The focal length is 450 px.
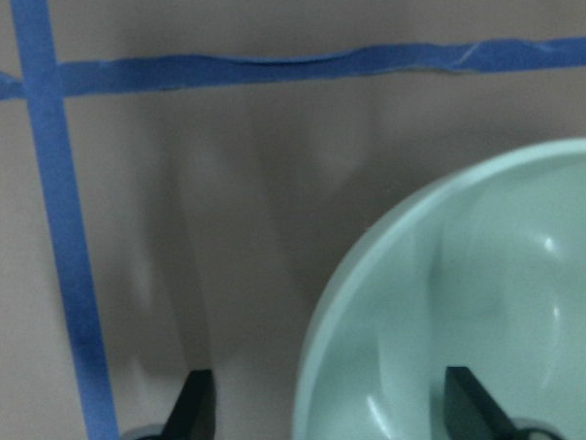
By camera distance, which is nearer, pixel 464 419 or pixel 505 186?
pixel 464 419

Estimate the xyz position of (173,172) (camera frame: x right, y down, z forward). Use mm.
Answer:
(-39, -15, 146)

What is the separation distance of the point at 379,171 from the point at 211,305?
0.074 meters

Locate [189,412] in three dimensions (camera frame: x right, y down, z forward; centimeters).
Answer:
(-2.8, 5.2, 12.2)

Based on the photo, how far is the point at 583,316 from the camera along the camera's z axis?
0.161 meters

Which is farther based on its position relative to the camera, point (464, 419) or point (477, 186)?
point (477, 186)

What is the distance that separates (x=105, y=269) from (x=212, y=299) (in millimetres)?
37

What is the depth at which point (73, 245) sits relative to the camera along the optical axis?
145 mm

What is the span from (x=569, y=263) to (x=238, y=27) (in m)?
0.140

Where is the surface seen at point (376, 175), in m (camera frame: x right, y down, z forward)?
(0.029, -0.015, 0.154)

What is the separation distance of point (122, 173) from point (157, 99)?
26 mm

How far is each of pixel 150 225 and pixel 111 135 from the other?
0.031 metres

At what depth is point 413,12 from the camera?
0.148m

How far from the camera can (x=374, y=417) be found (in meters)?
0.162

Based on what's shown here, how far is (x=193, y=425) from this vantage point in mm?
118

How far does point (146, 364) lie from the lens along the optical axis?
15.4 centimetres

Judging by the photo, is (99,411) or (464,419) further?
(99,411)

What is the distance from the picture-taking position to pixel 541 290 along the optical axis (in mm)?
162

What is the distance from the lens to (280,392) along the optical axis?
161 millimetres

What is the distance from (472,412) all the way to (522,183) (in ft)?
0.258

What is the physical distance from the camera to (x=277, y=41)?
144mm
